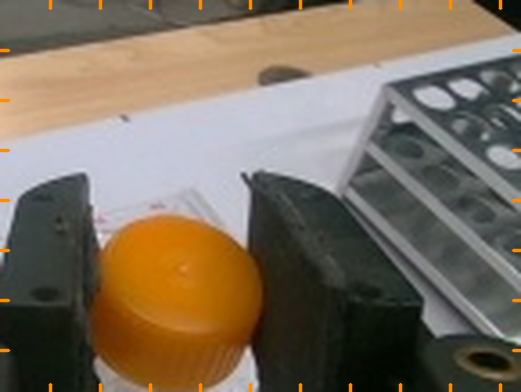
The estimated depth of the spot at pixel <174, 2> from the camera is 2012 millimetres.
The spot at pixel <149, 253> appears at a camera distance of 96 millimetres.
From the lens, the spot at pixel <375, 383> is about 81 millimetres away.
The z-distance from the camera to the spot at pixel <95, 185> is 390 millimetres.
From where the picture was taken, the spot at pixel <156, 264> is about 95 millimetres away.
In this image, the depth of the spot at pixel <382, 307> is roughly 79 millimetres.
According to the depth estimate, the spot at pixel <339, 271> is 84 millimetres from the camera.
